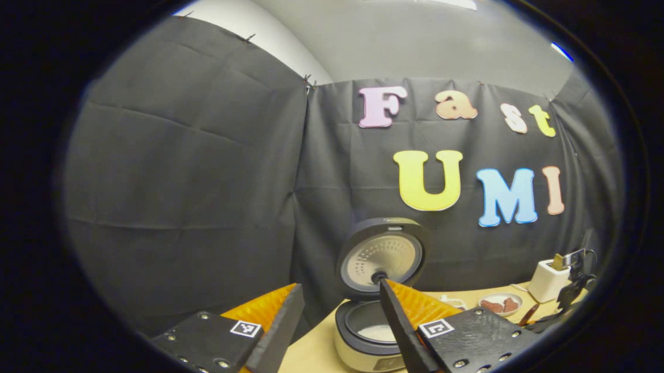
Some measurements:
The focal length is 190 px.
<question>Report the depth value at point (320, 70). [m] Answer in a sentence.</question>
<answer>Point (320, 70) has a depth from the camera of 2.511 m.</answer>
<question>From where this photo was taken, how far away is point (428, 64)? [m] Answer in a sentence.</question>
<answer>From where the picture was taken, point (428, 64) is about 1.930 m away.</answer>
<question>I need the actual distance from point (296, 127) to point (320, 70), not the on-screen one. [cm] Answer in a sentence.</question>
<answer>From point (296, 127) to point (320, 70) it is 222.4 cm.</answer>
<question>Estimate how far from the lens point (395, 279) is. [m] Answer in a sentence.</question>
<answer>The range from the camera to point (395, 279) is 0.451 m.</answer>
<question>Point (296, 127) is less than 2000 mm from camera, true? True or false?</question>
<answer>True</answer>
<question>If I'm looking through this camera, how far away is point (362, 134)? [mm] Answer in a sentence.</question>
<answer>Relative to the camera, point (362, 134) sits at a depth of 1032 mm.</answer>
